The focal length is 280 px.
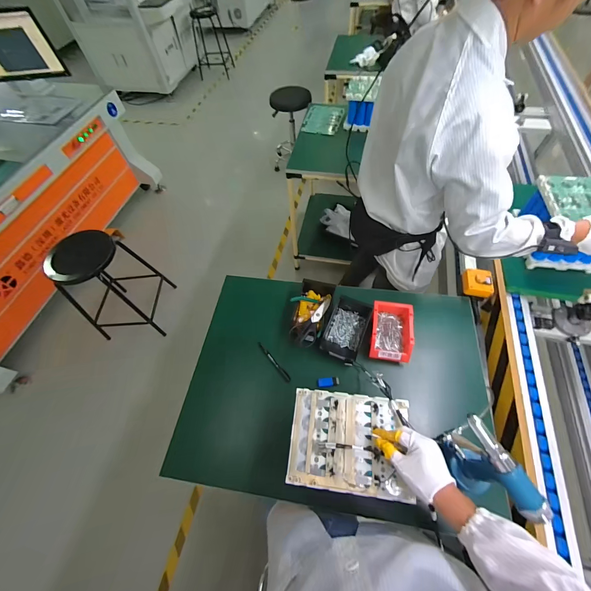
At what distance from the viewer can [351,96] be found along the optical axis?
1.35 meters

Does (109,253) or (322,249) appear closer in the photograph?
(109,253)

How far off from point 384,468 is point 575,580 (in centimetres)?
26.4

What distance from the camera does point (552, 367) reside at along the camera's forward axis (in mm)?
1228

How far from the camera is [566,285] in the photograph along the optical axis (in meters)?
0.90

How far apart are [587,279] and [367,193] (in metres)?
0.76

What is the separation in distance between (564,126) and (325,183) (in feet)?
4.46

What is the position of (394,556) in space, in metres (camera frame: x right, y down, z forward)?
(0.137, 0.362, 0.383)

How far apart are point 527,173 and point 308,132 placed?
165.3 cm

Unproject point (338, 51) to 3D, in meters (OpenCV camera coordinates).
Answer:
(0.316, -1.780, 2.018)

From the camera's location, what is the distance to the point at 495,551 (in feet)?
1.22

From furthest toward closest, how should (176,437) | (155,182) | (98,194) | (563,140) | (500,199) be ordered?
(155,182), (98,194), (563,140), (176,437), (500,199)

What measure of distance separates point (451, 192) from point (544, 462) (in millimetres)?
682

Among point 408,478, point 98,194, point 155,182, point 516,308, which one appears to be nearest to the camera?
point 408,478

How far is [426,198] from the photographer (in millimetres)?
771

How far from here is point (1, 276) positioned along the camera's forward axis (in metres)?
1.41

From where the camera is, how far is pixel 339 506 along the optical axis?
73.4 cm

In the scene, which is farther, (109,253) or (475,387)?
(109,253)

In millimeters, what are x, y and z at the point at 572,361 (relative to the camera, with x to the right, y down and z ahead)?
(1169, 279, 1165)

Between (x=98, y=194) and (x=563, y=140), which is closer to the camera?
(x=563, y=140)

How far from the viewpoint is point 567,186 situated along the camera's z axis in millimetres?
874

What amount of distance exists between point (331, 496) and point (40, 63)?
2.40 metres

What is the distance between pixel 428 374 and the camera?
840 mm
